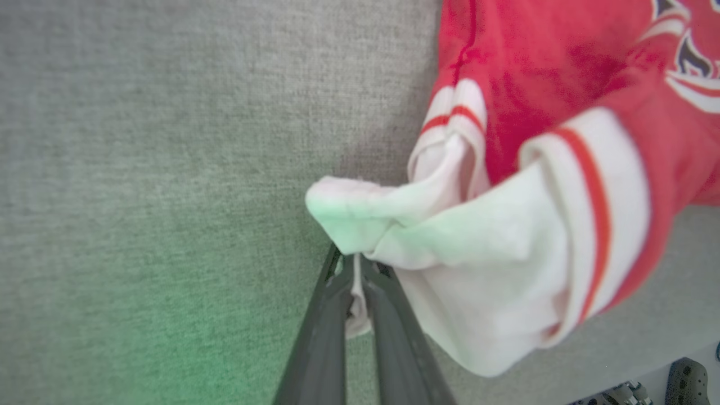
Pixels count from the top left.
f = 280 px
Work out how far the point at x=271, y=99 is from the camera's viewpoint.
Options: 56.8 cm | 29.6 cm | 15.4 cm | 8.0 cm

8.0 cm

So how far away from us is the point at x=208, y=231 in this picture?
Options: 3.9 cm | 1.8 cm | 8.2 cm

8.2 cm

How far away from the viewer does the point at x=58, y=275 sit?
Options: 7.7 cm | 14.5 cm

7.7 cm

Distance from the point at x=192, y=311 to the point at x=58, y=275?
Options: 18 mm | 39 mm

39 mm

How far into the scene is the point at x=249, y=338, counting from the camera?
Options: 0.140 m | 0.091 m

0.091 m

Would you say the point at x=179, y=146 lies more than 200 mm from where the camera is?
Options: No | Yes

No

